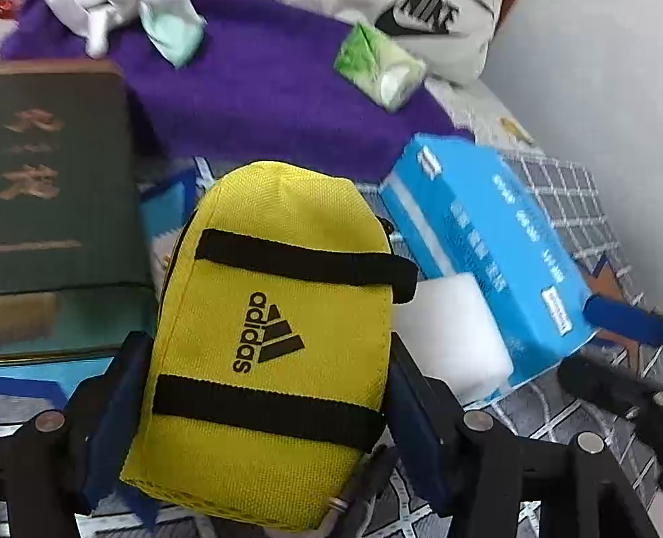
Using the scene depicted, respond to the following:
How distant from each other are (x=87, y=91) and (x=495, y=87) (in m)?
0.75

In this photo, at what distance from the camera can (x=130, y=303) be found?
0.12m

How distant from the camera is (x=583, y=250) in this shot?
1.313 ft

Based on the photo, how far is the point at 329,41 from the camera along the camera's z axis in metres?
0.37

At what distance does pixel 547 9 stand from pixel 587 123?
21.6cm

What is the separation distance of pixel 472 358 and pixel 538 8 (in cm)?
72.7

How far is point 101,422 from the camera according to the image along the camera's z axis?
73 mm

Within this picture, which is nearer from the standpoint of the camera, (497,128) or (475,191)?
(475,191)

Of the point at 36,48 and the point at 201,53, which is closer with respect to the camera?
the point at 36,48

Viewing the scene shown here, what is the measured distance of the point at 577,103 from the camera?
0.58 metres

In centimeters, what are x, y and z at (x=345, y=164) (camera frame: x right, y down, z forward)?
(1.0, -6.6, 25.9)

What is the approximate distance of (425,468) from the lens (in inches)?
3.18

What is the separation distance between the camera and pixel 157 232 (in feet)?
0.61

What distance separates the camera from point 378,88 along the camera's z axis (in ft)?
1.13

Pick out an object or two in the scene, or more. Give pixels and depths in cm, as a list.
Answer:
- dark green tin box [37, 211]: 10.1 cm

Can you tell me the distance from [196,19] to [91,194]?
236 millimetres

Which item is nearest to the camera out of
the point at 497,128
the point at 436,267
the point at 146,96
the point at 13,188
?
the point at 13,188

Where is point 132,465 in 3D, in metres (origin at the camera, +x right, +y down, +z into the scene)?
(-0.050, 0.054, 0.092)
